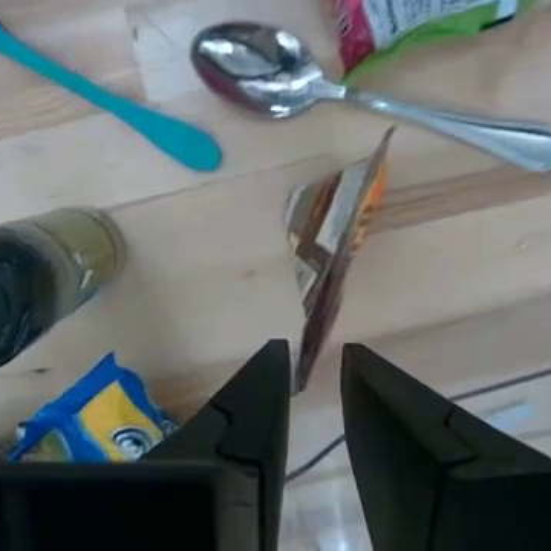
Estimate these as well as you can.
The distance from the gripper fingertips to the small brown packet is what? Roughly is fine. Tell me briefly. Something like 11 cm.
